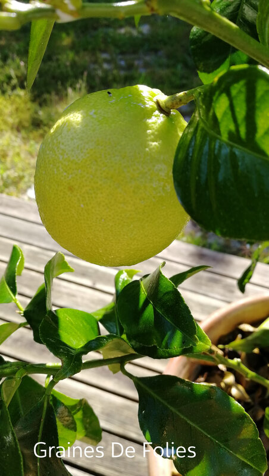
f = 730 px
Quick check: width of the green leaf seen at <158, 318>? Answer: 3.5 centimeters.
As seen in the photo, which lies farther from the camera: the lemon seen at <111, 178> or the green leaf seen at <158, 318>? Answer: The green leaf.
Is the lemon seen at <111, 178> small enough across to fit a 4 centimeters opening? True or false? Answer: False.
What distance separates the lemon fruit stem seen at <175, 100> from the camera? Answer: 31.8 centimeters.
